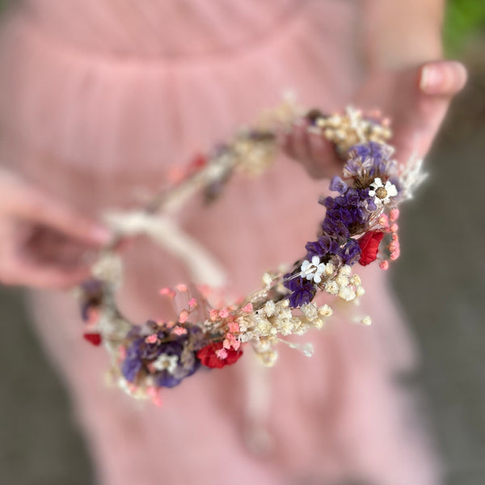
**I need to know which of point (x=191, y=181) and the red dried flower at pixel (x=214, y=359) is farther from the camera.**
Point (x=191, y=181).

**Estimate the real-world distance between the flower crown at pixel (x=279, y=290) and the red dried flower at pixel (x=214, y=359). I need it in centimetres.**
4.2cm.

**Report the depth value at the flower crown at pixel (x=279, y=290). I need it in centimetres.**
31.9cm.

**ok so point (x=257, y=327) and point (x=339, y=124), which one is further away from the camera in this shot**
Point (x=339, y=124).

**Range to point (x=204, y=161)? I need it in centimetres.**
47.0cm.

